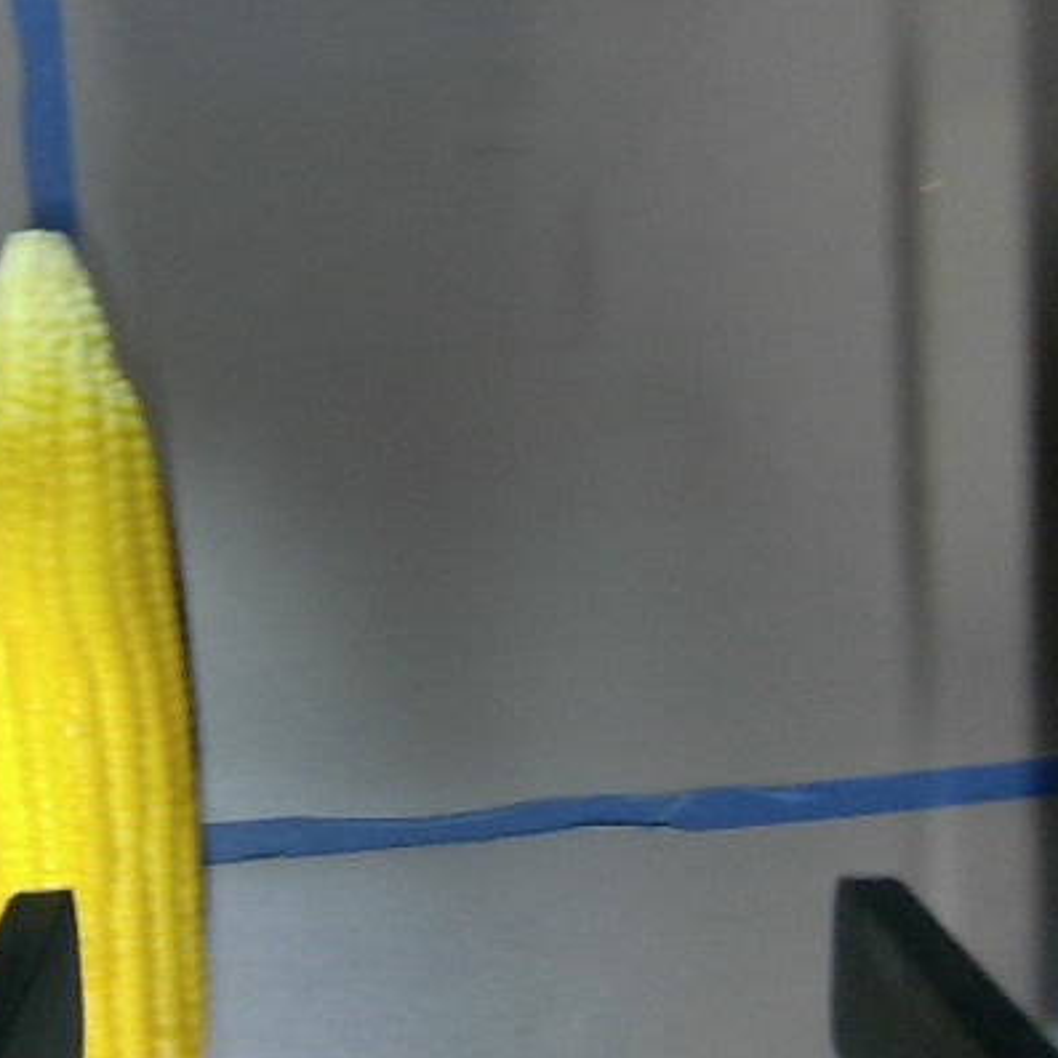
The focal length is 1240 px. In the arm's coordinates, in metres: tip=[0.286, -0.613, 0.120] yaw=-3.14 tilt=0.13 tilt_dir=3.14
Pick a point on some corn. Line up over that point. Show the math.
Corn: pixel (62, 691)
Where the gripper would land: (347, 675)
Offset right in the picture ≈ -0.059 m
Offset up in the picture ≈ 0.005 m
Picture right, in the arm's axes = (cos(yaw), sin(yaw)) = (cos(-3.14), sin(-3.14)) = (-1.000, -0.002)
Picture up, in the arm's axes = (-sin(yaw), cos(yaw)) = (0.002, -1.000)
Move = offset right × picture right + offset up × picture up = -0.059 × (-1.000, -0.002) + 0.005 × (0.002, -1.000) = (0.059, -0.005) m
New position = tip + move = (0.286, -0.613) + (0.059, -0.005) = (0.345, -0.618) m
Distance to move = √(0.059² + (-0.005)²) = 0.059 m
Lined up already (within 0.02 m)? 0.059 ≥ 0.02, so no
